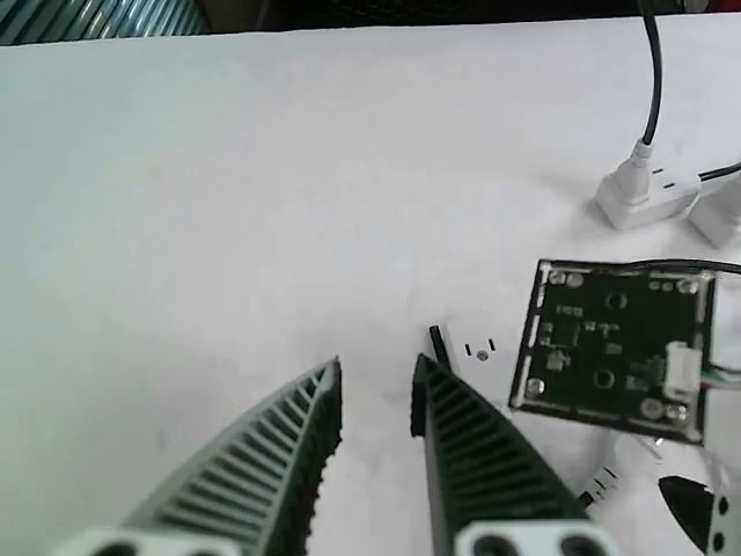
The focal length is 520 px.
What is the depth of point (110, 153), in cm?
33.8
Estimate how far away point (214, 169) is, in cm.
31.9
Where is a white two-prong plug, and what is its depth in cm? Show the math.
Location: (642, 194)
Opposite edges: (615, 227), (668, 168)
Size in the image = √((668 − 615)² + (227 − 168)²) = 79 px
Actual size ≈ 4.3 cm
Depth = focal length × actual size ÷ size in the image = 520 × 4.3 ÷ 79 = 28.3 cm
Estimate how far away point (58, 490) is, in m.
0.24
